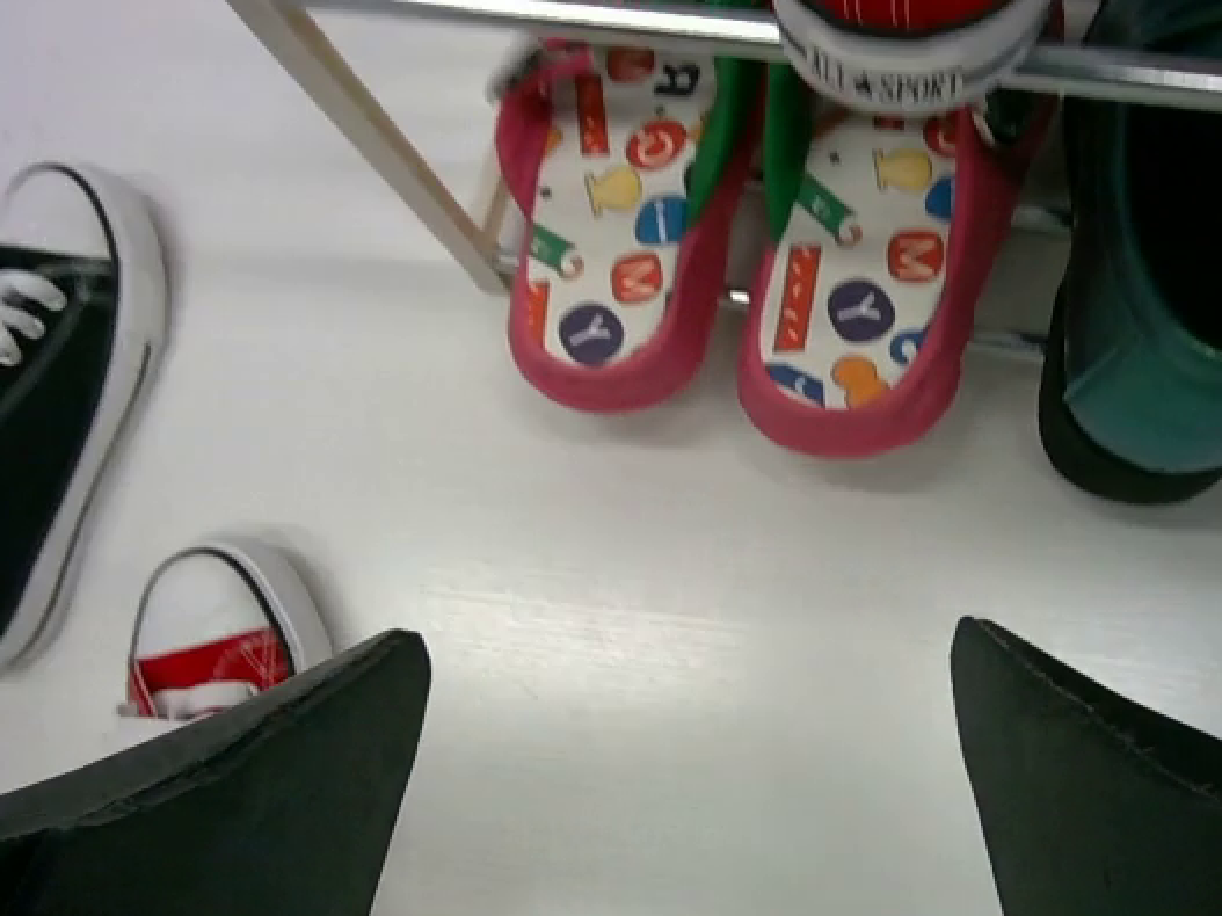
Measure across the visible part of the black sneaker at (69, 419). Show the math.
Physical span: about 20.0 cm
Edge pixels: (69, 168), (69, 578)
Span in pixels = 578 - 168 = 410 px
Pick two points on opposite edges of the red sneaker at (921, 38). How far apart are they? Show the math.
Physical span: about 5.5 cm
Edge pixels: (784, 38), (1035, 38)
Span in pixels = 1035 - 784 = 251 px
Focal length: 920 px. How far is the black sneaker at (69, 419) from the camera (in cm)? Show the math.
Distance = focal length * physical span / span in pixels = 920 * 20.0 / 410 = 44.9 cm
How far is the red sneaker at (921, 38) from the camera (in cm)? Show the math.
Distance = focal length * physical span / span in pixels = 920 * 5.5 / 251 = 20.2 cm
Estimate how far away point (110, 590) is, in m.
0.44
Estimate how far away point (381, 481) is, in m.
0.43
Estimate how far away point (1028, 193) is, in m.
0.39
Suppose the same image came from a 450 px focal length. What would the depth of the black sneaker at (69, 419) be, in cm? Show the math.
Distance = focal length * physical span / span in pixels = 450 * 20.0 / 410 = 22.0 cm
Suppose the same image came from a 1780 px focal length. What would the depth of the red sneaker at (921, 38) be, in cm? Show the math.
Distance = focal length * physical span / span in pixels = 1780 * 5.5 / 251 = 39.0 cm
